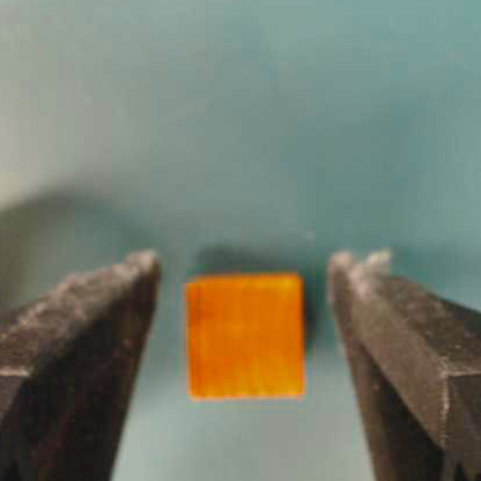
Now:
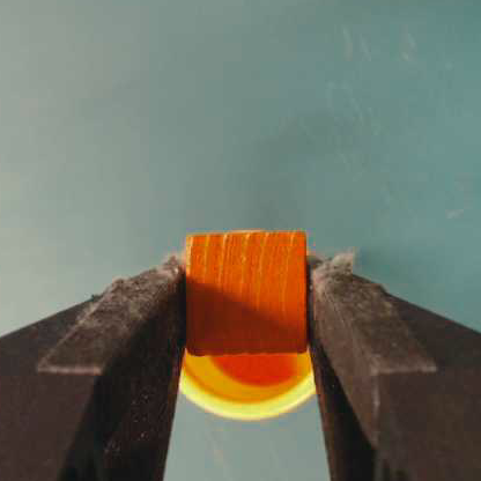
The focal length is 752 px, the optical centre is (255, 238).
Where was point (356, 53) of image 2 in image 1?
out of view
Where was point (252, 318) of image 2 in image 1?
moved
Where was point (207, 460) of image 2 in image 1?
out of view
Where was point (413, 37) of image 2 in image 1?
out of view
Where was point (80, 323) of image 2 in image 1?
on the gripper
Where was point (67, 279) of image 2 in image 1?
out of view
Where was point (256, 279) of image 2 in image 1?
moved
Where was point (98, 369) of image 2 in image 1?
on the gripper
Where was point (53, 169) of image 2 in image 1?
out of view
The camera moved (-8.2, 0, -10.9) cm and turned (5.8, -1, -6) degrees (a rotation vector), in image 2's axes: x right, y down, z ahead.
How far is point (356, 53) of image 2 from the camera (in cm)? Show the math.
Match in image 1: out of view, so can't triangulate
Depth ≈ 29.2 cm
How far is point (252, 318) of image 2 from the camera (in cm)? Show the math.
Match in image 1: it moved, so can't triangulate
Depth ≈ 14.0 cm
